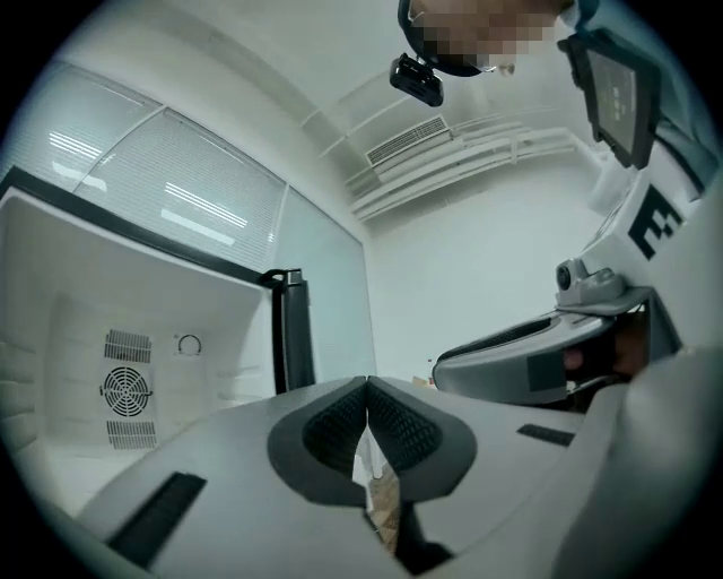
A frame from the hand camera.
which one is more distant point (377, 240) or point (401, 200) point (377, 240)
What's the z-distance of point (315, 154) from the camera? Report lengths in m. Just the number. 1.61
Which of these two is further from the camera: point (389, 147), point (409, 188)? point (409, 188)
depth from camera for point (340, 178)
Report lengths in m. Just the number. 1.96
Compute the depth of point (353, 268) in camera coordinates. Report lengths in m. Just the number. 1.68
